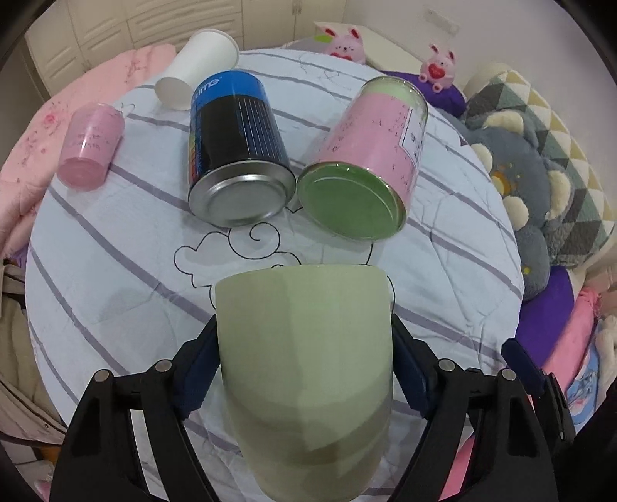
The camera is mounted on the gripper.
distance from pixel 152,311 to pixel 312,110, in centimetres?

Around 22.3 centimetres.

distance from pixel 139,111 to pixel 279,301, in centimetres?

Around 29.0 centimetres.

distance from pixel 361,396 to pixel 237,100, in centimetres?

Around 16.7 centimetres.

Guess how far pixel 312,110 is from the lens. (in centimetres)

Around 20.5 centimetres.

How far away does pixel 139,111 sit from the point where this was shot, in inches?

Around 7.6 inches.

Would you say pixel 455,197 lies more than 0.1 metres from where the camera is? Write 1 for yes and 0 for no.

1

